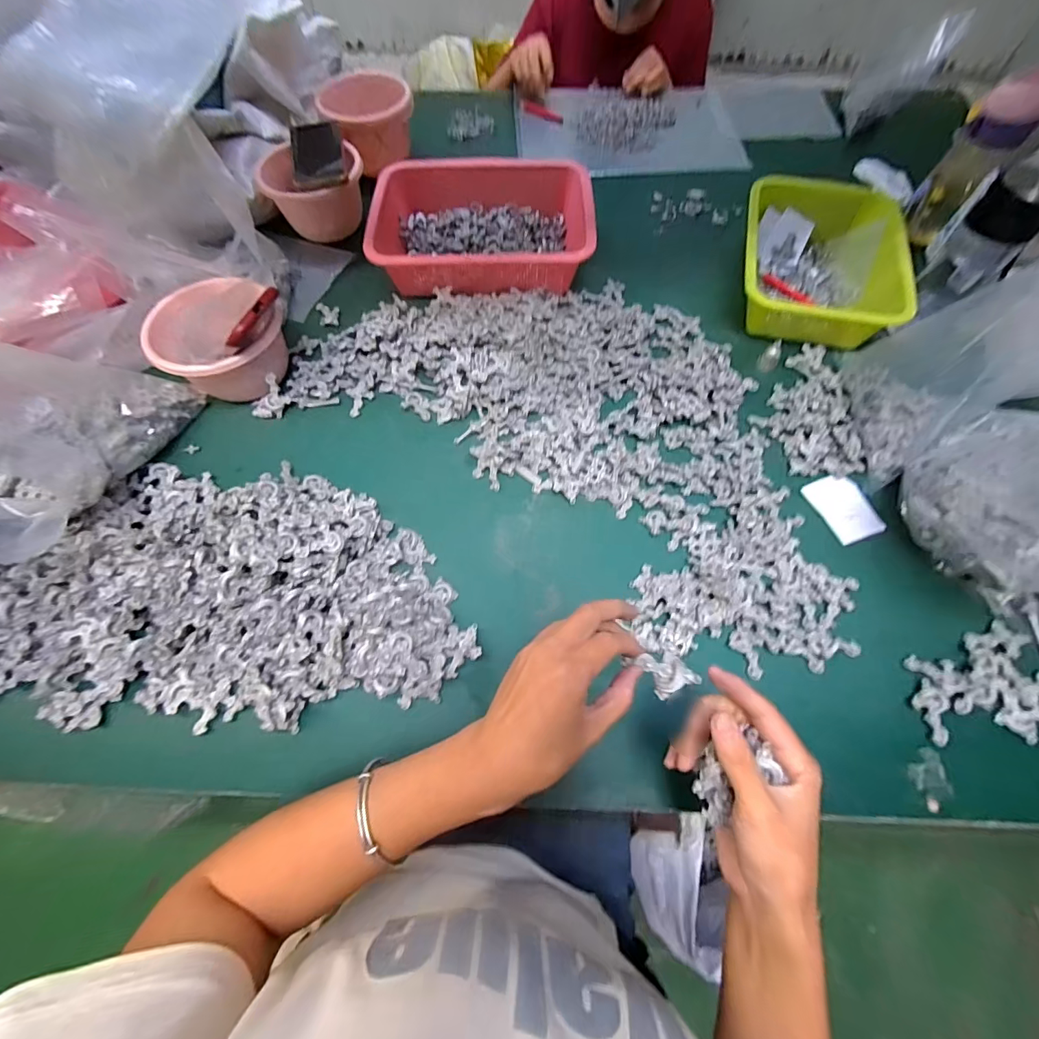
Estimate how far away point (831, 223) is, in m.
0.575
